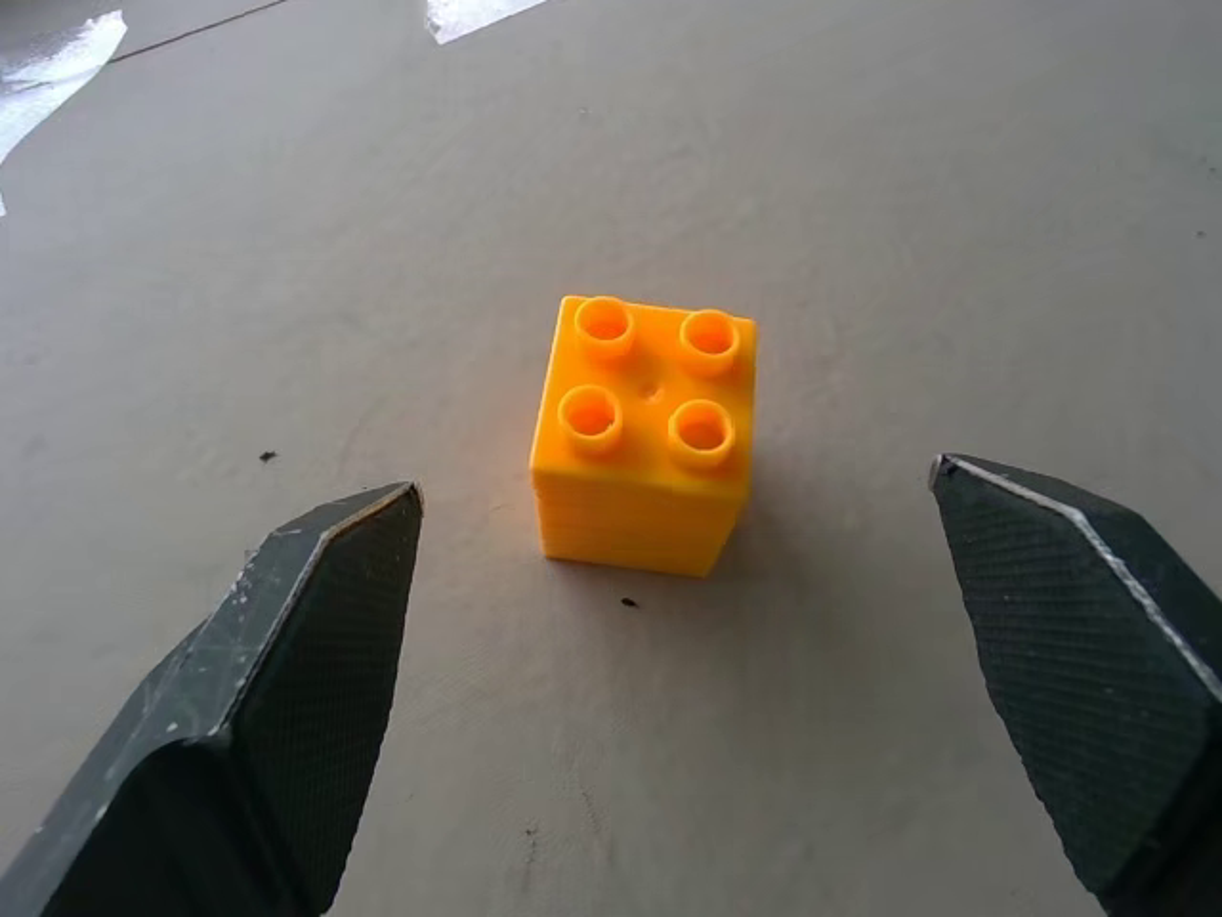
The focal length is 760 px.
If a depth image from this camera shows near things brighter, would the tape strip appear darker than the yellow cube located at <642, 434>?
yes
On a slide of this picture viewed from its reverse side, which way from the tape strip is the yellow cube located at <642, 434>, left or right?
left
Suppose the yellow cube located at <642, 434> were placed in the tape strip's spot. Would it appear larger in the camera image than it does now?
no
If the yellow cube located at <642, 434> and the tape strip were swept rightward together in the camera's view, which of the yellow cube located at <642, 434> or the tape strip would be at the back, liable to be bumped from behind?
the tape strip
